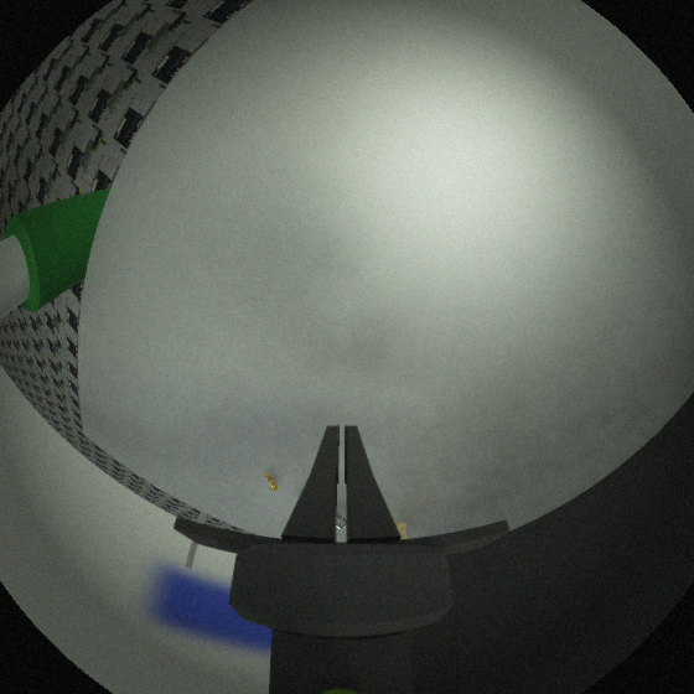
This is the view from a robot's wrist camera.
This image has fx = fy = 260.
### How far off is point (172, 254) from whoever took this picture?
about 10.9 cm

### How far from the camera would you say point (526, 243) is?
about 10.2 cm

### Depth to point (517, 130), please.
about 7.1 cm

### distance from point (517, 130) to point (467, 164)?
about 3.5 cm

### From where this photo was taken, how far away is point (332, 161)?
about 8.8 cm

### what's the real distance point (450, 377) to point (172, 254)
about 17.2 cm

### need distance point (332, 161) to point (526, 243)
about 9.9 cm

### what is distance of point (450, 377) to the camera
about 14.9 cm

